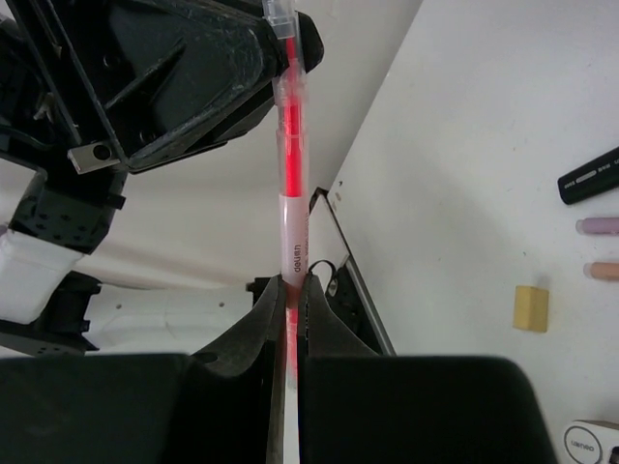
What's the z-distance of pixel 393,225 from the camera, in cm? Close to 50 centimeters.
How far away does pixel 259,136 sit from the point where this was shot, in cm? Depth: 67 centimeters.
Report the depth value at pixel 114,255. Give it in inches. 30 inches.
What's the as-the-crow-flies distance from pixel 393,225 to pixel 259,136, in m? Roughly 0.31 meters in a straight line.
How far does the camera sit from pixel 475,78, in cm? Close to 41 centimeters.
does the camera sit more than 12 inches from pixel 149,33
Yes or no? no
